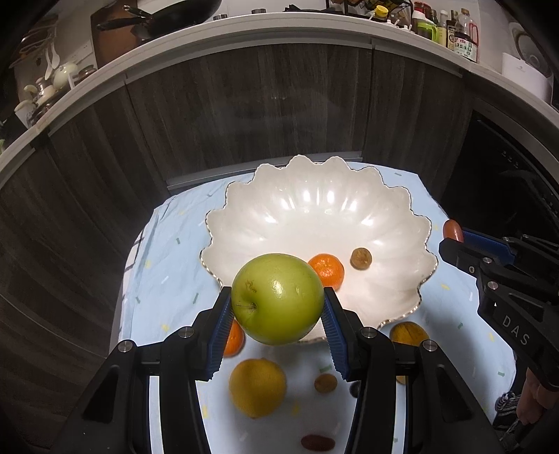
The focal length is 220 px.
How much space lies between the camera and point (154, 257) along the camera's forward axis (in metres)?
0.306

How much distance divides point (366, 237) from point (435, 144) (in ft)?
1.883

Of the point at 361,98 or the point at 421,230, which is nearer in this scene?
the point at 421,230

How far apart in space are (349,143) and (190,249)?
1.635 feet

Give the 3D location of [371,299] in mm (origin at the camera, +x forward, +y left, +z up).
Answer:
(233, -113, -74)

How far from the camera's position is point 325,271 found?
0.765ft

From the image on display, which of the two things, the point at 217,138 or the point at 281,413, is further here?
the point at 217,138

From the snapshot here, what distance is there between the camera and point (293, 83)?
402mm

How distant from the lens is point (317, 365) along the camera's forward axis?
0.202 m

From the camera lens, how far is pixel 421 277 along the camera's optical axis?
0.636 feet

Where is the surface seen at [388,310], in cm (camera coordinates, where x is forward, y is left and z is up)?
(19.6, -11.8, -7.7)

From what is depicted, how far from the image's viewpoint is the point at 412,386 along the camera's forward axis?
1.99 inches

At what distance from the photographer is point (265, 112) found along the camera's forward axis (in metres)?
0.451

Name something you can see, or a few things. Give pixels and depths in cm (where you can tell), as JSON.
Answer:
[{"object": "pale blue cloth", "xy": [168, 258], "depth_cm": 30.3}, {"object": "green apple", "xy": [278, 299], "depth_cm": 8.9}, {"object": "red oval fruit", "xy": [318, 442]}, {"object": "lemon", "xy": [258, 387], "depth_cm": 15.2}, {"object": "white scalloped bowl", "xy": [314, 210], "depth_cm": 33.8}, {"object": "small brown round fruit", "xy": [361, 258], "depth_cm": 25.4}]

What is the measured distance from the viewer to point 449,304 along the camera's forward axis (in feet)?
0.701

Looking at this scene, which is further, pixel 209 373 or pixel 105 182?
pixel 105 182

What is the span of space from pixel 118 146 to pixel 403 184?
0.701 metres

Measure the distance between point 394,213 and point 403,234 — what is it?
0.116 ft
